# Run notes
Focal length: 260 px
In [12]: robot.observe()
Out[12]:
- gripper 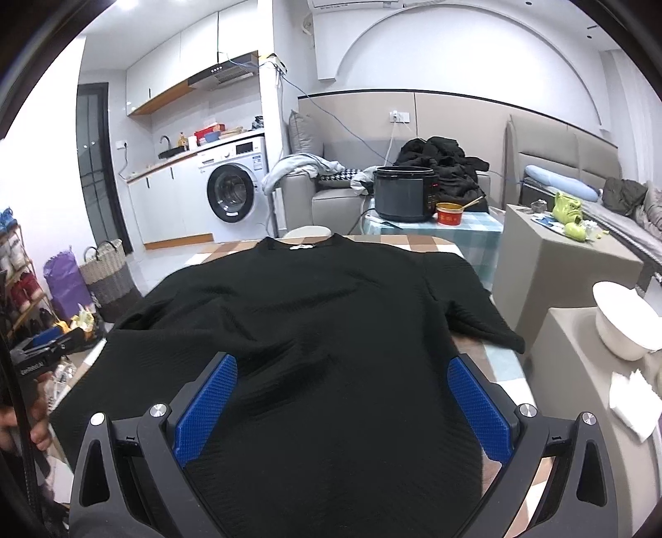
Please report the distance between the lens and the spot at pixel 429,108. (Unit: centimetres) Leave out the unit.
201.9
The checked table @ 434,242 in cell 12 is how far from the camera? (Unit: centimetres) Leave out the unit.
64.7
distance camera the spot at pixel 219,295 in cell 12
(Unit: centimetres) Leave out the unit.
47.5
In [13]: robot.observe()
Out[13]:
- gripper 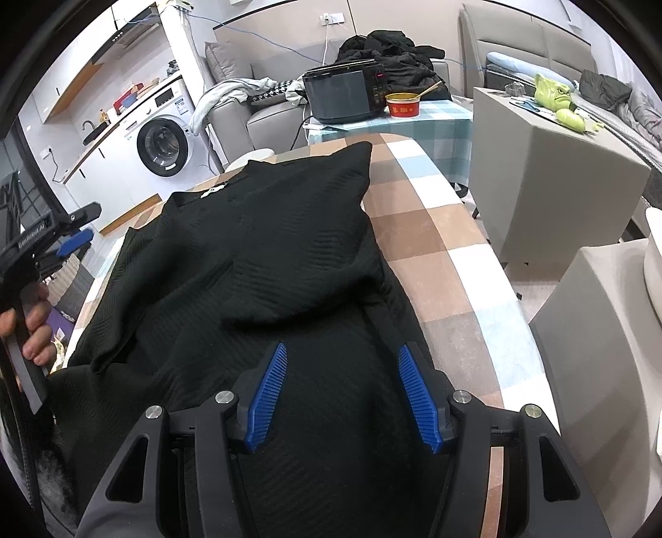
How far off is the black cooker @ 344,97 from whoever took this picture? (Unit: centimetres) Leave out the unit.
73.2
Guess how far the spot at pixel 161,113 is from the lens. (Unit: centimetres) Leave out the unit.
121.8
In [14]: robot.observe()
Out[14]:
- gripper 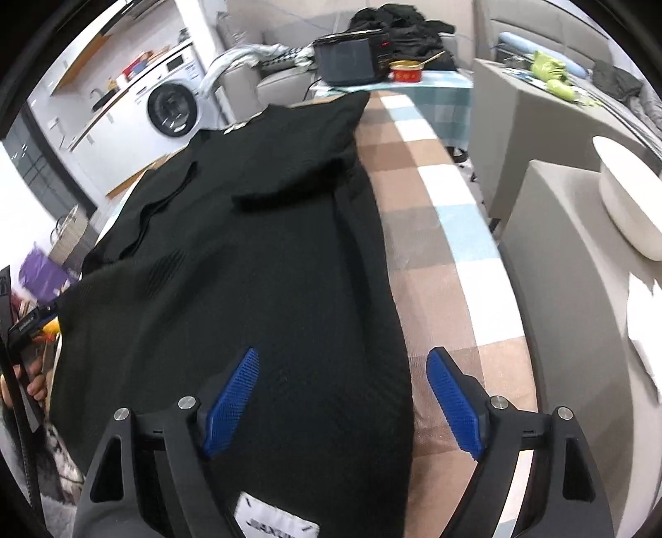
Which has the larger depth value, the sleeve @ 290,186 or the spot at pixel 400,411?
sleeve @ 290,186
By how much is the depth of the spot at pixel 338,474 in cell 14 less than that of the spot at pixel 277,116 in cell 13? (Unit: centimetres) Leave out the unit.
115.9
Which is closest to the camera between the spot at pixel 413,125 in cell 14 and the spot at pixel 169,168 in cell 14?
spot at pixel 413,125 in cell 14
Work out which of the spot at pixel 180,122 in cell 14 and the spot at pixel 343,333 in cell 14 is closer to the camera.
spot at pixel 343,333 in cell 14
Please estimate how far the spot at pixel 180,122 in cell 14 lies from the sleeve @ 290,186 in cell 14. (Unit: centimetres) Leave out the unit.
215.4
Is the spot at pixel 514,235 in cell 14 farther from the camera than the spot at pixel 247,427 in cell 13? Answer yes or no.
yes
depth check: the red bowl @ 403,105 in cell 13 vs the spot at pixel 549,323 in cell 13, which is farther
red bowl @ 403,105 in cell 13
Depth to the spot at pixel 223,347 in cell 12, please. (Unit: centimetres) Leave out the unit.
31.6
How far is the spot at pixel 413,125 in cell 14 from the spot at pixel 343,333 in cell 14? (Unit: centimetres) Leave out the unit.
35.0
